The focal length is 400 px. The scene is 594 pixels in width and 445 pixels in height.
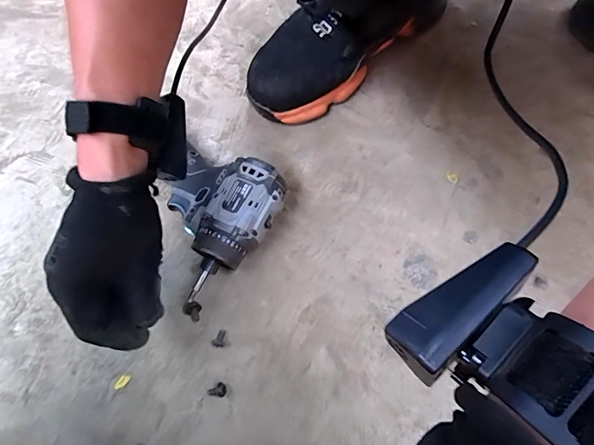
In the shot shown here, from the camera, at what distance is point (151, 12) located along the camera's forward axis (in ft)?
0.939

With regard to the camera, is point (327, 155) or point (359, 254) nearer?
point (359, 254)

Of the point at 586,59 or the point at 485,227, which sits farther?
the point at 586,59

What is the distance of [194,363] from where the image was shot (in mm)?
379

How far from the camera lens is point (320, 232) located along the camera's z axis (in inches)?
16.09

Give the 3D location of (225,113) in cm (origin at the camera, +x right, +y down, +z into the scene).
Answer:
(-8.1, -12.6, 46.8)

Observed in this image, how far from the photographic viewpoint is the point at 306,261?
399 millimetres

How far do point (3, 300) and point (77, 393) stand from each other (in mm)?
125

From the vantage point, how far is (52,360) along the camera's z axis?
1.287 ft

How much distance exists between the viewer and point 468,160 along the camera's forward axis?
1.376 feet

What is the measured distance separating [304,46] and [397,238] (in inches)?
8.70

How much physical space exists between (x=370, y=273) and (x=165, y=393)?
0.218 m

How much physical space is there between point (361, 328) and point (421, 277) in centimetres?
7.8

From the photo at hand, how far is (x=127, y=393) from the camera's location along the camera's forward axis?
1.229 ft

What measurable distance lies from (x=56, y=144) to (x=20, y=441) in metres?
0.300

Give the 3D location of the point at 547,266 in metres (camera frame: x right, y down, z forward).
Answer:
(0.247, 0.043, 0.375)

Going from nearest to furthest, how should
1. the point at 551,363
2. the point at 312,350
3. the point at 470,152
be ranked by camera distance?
the point at 551,363 < the point at 312,350 < the point at 470,152

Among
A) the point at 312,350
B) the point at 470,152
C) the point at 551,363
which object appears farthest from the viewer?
the point at 470,152

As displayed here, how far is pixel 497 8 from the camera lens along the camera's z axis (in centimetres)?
48.7

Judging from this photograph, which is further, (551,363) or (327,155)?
(327,155)

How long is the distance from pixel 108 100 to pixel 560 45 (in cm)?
50.6

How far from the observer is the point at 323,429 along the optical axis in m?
0.345

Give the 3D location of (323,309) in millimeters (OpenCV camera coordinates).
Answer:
(26, 84, 381)
